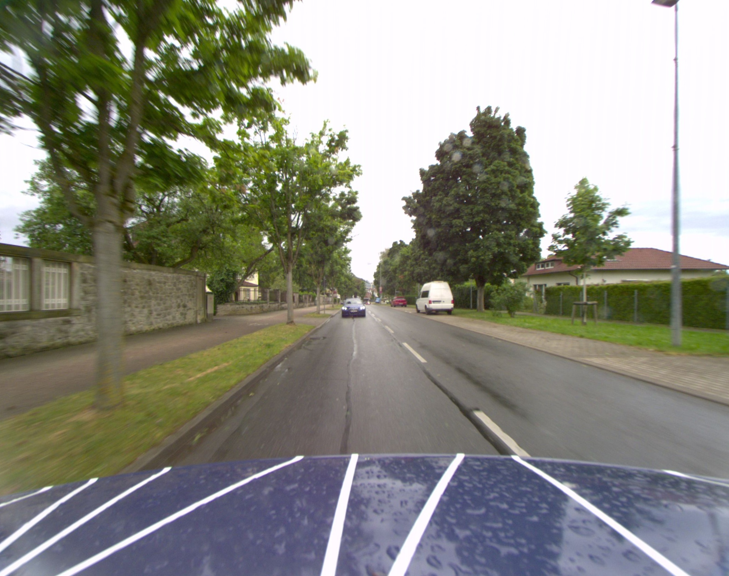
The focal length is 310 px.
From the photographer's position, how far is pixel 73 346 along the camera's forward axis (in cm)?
787

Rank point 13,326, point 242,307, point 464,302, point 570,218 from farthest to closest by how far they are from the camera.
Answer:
point 464,302 > point 242,307 > point 570,218 > point 13,326

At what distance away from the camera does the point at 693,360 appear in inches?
278

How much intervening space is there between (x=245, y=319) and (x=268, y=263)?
411 inches

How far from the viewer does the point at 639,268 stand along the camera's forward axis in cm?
3022

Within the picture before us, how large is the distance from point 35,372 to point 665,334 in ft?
55.9

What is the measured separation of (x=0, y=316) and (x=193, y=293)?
25.2 feet

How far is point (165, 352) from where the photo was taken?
26.4ft

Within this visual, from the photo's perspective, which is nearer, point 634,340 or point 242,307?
point 634,340

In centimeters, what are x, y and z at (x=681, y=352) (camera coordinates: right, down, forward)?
(746, 155, 759)

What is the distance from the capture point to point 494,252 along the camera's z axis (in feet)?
66.1

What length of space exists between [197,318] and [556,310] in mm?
22259

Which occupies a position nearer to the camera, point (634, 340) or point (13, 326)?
point (13, 326)

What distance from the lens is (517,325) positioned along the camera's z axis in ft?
47.3

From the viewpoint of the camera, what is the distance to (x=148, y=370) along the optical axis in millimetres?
6271

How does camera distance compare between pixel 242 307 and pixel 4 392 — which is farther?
pixel 242 307

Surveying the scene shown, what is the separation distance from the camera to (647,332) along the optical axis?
10.6 m

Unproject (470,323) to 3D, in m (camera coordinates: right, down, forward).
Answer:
(5.34, 1.83, 16.10)

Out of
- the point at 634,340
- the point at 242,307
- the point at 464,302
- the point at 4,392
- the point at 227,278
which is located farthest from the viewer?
the point at 464,302

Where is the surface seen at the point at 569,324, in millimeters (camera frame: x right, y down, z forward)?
(9114, 1639, 14267)

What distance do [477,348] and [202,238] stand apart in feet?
40.9

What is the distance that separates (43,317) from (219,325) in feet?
24.6

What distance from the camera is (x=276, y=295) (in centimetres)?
2975
